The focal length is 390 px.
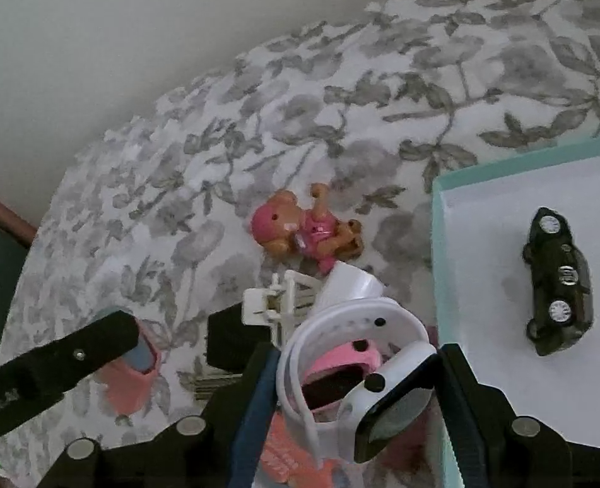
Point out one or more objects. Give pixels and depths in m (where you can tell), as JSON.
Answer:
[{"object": "white smartwatch", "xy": [391, 405], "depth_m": 0.099}, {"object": "pink watch", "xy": [347, 364]}, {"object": "black toy car", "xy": [558, 291], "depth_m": 0.144}, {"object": "black block", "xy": [230, 342], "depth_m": 0.245}]

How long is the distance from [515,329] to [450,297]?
40 mm

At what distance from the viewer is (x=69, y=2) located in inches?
20.02

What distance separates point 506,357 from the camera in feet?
0.564

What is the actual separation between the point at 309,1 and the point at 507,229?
0.438 meters

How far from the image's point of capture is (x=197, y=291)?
1.078 feet

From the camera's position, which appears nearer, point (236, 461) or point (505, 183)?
point (236, 461)

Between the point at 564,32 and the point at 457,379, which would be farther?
the point at 564,32

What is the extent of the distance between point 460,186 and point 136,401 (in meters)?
0.225

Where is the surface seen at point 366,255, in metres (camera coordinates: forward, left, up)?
(0.252, -0.043, -0.007)

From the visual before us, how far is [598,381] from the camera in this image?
0.454 ft

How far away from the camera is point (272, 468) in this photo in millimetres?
195

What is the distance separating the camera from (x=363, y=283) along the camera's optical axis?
198 mm

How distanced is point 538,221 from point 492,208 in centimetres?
5.1

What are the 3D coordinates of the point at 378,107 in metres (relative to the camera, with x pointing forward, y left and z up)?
(0.310, -0.064, 0.116)

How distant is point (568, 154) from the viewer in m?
0.178

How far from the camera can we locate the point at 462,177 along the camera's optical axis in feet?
0.681

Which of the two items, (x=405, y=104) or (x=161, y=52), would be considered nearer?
(x=405, y=104)
